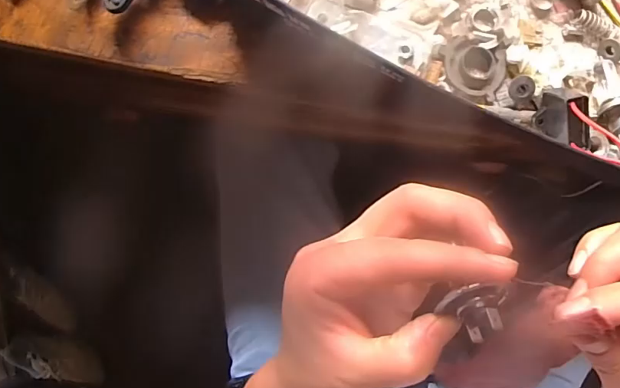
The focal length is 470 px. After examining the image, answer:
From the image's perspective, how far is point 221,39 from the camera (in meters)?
0.307

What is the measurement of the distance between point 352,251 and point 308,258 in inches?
0.90

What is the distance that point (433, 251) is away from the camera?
0.168 metres

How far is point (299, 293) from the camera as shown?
200 millimetres

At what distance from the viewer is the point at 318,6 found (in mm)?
290

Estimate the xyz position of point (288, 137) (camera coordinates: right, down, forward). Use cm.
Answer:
(-2.6, -6.4, 55.1)

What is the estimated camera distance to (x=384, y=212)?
205 millimetres

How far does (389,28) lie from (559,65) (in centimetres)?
12.4

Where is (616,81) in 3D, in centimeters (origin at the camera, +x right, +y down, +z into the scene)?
(20.7, -7.6, 26.7)

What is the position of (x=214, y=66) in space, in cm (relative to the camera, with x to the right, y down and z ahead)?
(-6.7, -8.1, 30.7)

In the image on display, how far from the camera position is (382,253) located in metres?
0.180

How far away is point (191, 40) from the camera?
309 mm

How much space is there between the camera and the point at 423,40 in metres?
0.282

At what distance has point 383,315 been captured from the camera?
225mm
